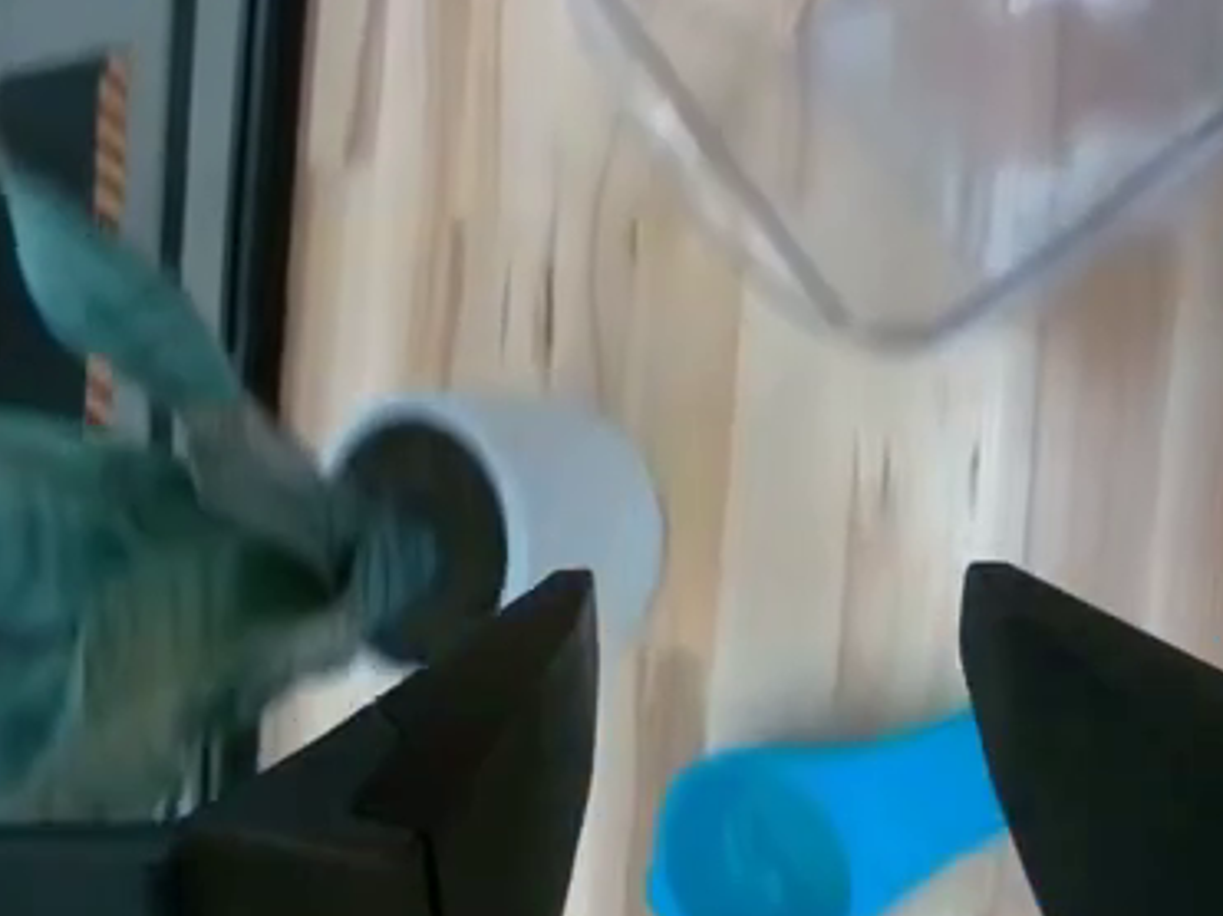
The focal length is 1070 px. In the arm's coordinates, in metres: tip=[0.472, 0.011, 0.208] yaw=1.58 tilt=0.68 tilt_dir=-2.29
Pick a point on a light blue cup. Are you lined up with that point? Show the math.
Light blue cup: at (809, 831)
Going straight down, the gripper lands at: (1118, 556)
Offset right in the picture: about -0.087 m
Offset up in the picture: about -0.082 m
Picture right, in the arm's axes = (cos(yaw), sin(yaw)) = (cos(1.58), sin(1.58)) = (-0.009, 1.000)
Picture up, in the arm's axes = (-sin(yaw), cos(yaw)) = (-1.000, -0.009)
Move = offset right * picture right + offset up * picture up = -0.087 * (-0.009, 1.000) + (-0.082) * (-1.000, -0.009) = (0.083, -0.086) m
Target = tip + move = (0.472, 0.011) + (0.083, -0.086) = (0.555, -0.075) m
Length of the move = sqrt(0.083^2 + (-0.086)^2) = 0.120 m
Lined up (within 0.02 m)? 0.120 >= 0.02, so no
